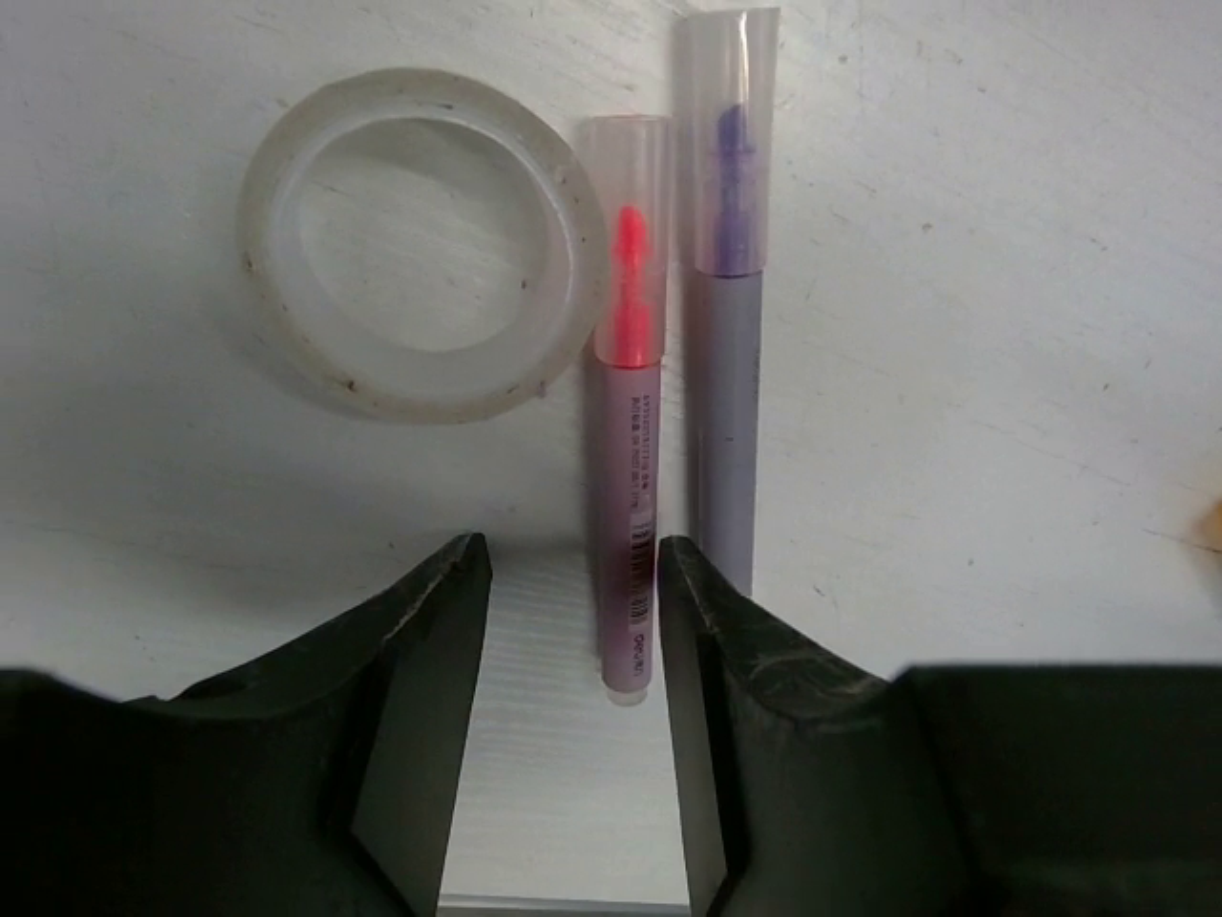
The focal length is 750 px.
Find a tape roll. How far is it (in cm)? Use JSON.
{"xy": [384, 377], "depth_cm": 11.9}
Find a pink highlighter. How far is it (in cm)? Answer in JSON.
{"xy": [625, 148], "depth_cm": 12.2}
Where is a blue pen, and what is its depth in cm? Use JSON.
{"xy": [732, 46], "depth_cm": 11.8}
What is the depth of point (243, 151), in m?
0.11
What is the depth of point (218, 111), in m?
0.11
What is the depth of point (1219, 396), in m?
0.18
